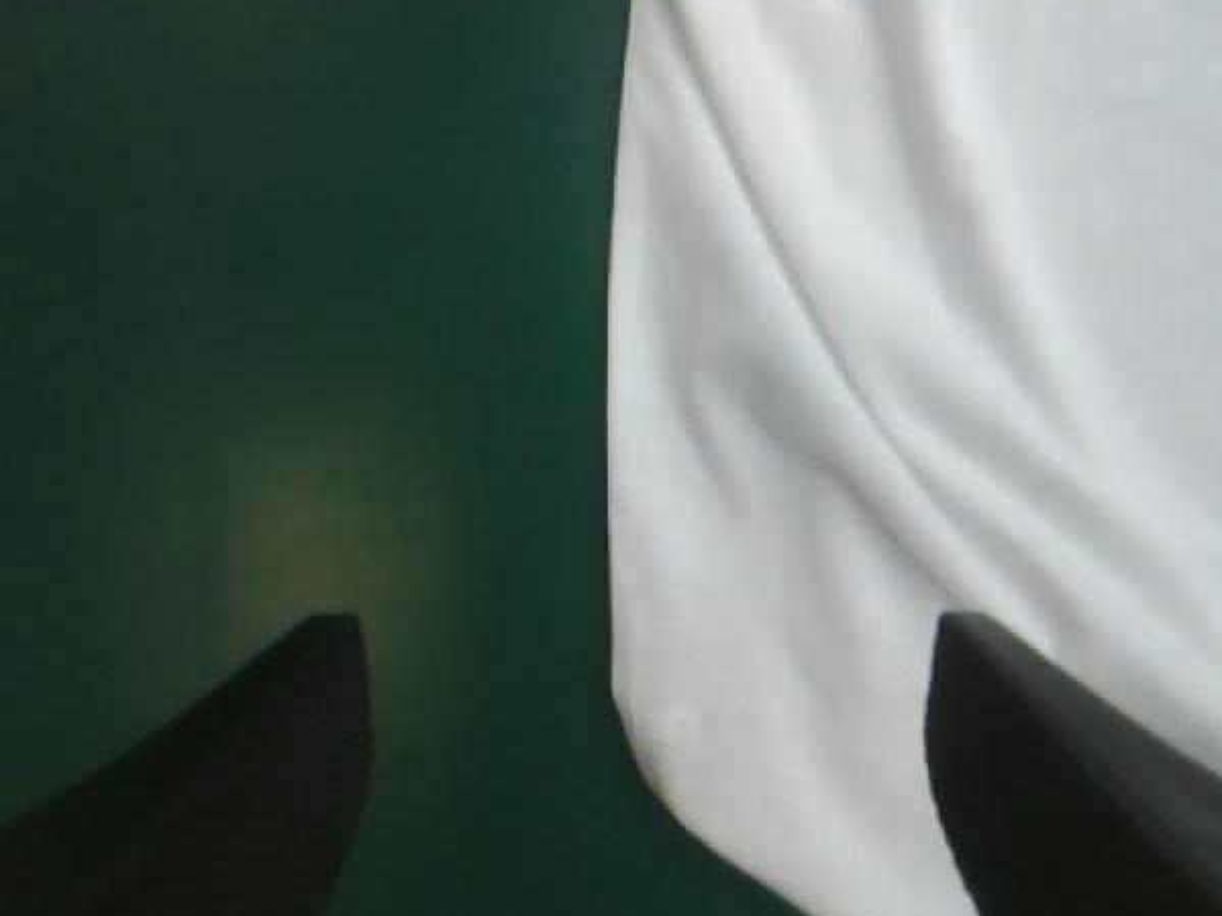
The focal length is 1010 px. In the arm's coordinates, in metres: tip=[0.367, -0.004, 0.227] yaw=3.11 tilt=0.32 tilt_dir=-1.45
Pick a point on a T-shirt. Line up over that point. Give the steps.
T-shirt: pixel (980, 347)
Where the gripper would land: (678, 509)
Offset right in the image ≈ 0.078 m
Offset up in the image ≈ 0.040 m
Image right, in the arm's axes = (cos(yaw), sin(yaw)) = (cos(3.11), sin(3.11)) = (-1.000, 0.032)
Image up, in the arm's axes = (-sin(yaw), cos(yaw)) = (-0.032, -1.000)
Move = offset right × image right + offset up × image up = 0.078 × (-1.000, 0.032) + 0.040 × (-0.032, -1.000) = (-0.079, -0.038) m
New position = tip + move = (0.367, -0.004) + (-0.079, -0.038) = (0.288, -0.042) m
Length of the move = √((-0.079)² + (-0.038)²) = 0.088 m
Already lined up (within 0.02 m)? 0.088 ≥ 0.02, so no
